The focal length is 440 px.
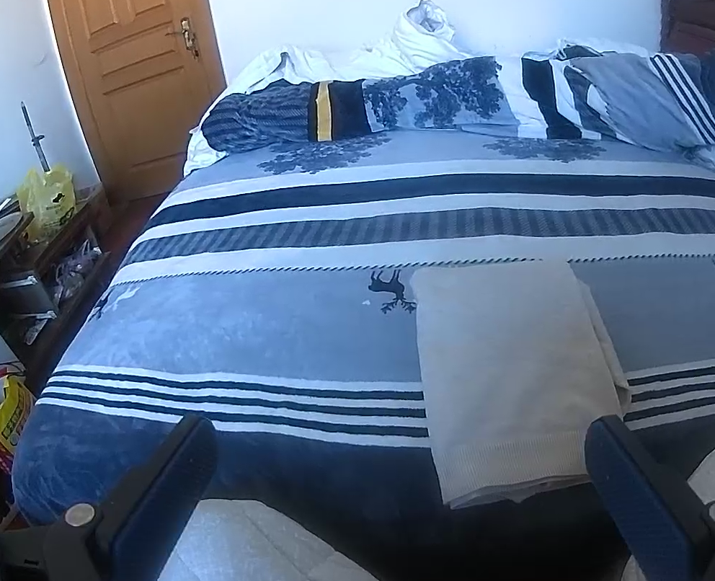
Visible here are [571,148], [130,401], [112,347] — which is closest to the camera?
[130,401]

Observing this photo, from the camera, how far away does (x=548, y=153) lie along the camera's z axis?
3.309 ft

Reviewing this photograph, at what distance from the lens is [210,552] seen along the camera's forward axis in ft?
1.036

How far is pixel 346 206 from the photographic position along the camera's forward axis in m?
0.922

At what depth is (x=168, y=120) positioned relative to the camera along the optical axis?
7.302ft

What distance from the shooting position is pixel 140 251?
0.953 metres

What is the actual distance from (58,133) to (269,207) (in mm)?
2042

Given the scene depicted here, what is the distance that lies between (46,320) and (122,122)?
4.392 feet

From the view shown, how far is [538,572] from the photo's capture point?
389 mm

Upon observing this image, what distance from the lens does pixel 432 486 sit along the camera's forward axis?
1.406 feet

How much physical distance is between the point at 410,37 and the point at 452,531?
4.721 feet

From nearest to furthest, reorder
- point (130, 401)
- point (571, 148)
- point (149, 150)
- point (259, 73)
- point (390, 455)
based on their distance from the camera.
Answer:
point (390, 455) < point (130, 401) < point (571, 148) < point (259, 73) < point (149, 150)

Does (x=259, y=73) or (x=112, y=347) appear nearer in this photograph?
(x=112, y=347)

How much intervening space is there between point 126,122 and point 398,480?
2575 millimetres

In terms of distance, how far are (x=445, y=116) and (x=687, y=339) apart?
920 millimetres

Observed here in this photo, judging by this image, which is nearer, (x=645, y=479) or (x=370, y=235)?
(x=645, y=479)

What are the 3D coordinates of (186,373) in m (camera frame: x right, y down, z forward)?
(-0.251, 0.118, 0.605)

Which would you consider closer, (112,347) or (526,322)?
(526,322)

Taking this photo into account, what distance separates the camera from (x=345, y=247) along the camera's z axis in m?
0.791

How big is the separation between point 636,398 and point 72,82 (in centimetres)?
295.5

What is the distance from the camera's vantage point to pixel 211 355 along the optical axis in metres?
0.627

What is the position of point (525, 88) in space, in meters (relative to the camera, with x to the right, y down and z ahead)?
(0.463, -0.577, 1.098)

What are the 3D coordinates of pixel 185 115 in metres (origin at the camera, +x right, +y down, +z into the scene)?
(-0.977, -0.963, 2.211)
